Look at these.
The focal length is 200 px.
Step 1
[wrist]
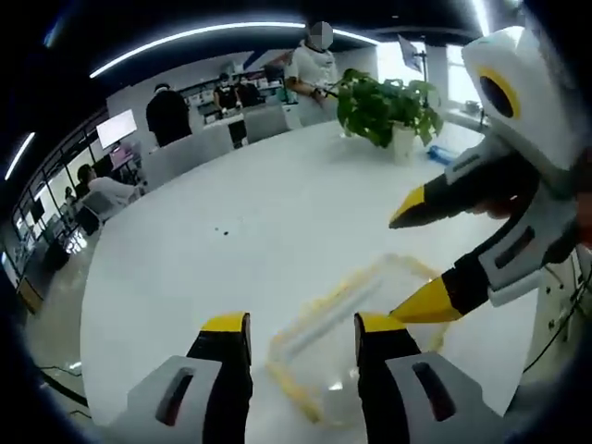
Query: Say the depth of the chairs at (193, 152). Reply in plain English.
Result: From the lens, the chairs at (193, 152) is about 77.9cm away.
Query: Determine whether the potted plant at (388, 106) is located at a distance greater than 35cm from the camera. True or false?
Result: True
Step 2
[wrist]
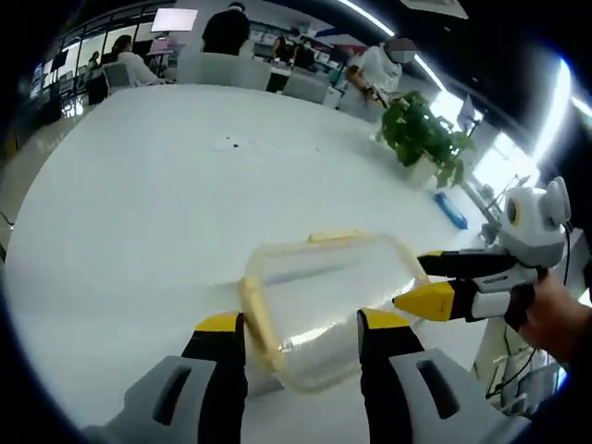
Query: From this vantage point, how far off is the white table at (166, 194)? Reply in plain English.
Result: The white table at (166, 194) sits 21.4cm from the camera.
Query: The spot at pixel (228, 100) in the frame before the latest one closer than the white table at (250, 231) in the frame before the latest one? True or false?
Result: False
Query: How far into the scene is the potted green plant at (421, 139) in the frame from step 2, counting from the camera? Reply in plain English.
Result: The potted green plant at (421, 139) in the frame from step 2 has a depth from the camera of 47.9cm.
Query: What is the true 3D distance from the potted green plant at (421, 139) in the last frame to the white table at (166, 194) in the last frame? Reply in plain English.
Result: A string stretched from the potted green plant at (421, 139) in the last frame to the white table at (166, 194) in the last frame would measure 64.1cm.
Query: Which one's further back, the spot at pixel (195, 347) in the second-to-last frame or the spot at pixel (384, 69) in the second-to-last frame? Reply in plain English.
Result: Between the spot at pixel (195, 347) in the second-to-last frame and the spot at pixel (384, 69) in the second-to-last frame, the more distant from the lens is the spot at pixel (384, 69) in the second-to-last frame.
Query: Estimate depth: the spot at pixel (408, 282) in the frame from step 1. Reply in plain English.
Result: The spot at pixel (408, 282) in the frame from step 1 is at a depth of 24.4cm.
